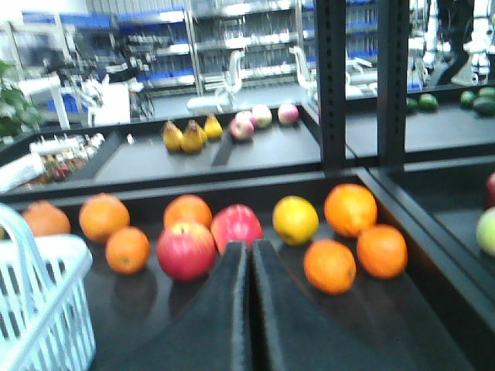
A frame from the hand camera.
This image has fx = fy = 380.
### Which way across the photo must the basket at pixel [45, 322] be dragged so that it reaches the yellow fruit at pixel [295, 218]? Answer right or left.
right

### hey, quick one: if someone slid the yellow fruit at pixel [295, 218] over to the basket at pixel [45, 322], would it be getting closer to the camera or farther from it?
closer

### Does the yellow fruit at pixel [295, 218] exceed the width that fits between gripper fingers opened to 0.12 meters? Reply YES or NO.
NO

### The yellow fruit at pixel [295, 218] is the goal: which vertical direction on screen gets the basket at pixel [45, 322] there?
up

